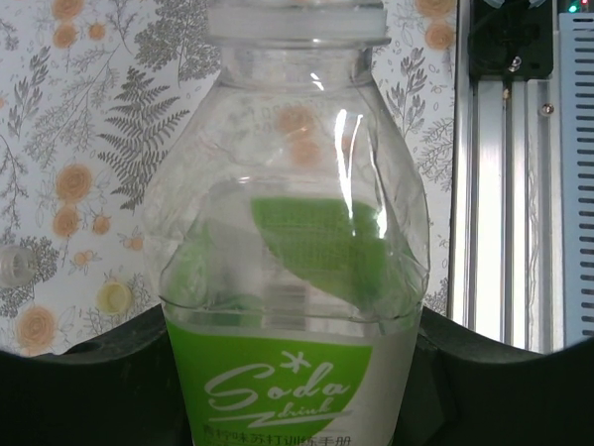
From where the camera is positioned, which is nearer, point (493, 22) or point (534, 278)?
point (534, 278)

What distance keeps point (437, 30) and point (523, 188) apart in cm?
17.5

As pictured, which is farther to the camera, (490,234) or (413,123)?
(413,123)

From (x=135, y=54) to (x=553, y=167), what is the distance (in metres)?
0.429

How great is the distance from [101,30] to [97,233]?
231 mm

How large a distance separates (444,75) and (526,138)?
94mm

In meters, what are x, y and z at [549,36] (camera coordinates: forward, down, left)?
(0.360, -0.172, -0.233)

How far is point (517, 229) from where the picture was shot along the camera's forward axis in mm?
338

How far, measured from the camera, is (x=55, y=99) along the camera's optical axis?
41.5cm

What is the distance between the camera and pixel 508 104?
36.0 cm

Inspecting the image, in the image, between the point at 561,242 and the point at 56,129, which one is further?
the point at 56,129

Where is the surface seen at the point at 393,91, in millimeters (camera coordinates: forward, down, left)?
(374, -126, -92)

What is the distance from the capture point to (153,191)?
380 mm

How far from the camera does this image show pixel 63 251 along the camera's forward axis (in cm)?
37.9

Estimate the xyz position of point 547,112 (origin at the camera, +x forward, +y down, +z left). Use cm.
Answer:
(35.3, -10.0, -22.7)

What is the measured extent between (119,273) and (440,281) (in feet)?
0.974

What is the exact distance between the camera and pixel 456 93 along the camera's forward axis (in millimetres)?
368

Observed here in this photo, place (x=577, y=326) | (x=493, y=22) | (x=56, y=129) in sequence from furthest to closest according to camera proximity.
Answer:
(x=56, y=129) → (x=493, y=22) → (x=577, y=326)

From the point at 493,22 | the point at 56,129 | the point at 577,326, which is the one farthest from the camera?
the point at 56,129

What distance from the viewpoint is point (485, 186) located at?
13.71 inches

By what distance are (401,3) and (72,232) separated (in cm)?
40.3

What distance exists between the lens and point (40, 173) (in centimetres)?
39.9

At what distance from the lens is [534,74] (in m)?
0.355
